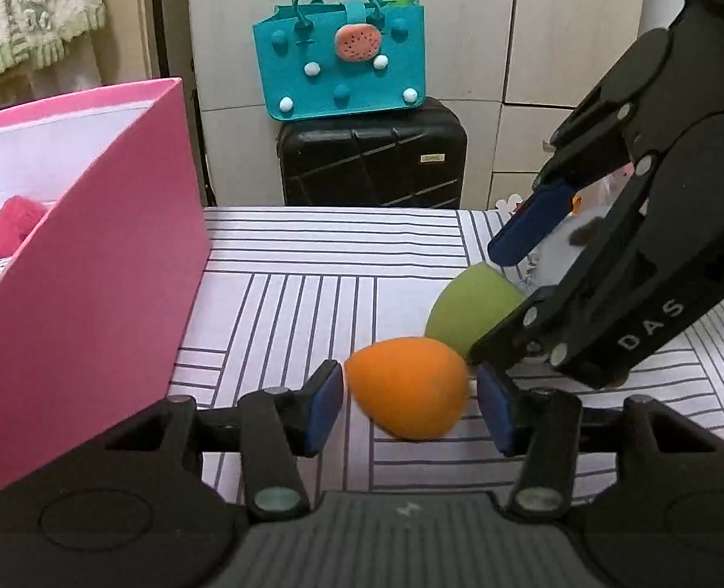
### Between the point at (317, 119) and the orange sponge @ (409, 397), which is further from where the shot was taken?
The point at (317, 119)

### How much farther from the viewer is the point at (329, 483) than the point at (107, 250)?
0.025 m

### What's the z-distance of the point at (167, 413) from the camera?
0.097 m

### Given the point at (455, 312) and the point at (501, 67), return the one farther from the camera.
The point at (501, 67)

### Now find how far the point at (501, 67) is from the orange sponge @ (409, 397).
0.955 m

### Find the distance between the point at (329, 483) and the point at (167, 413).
0.087 m

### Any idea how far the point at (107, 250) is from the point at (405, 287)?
0.160 m

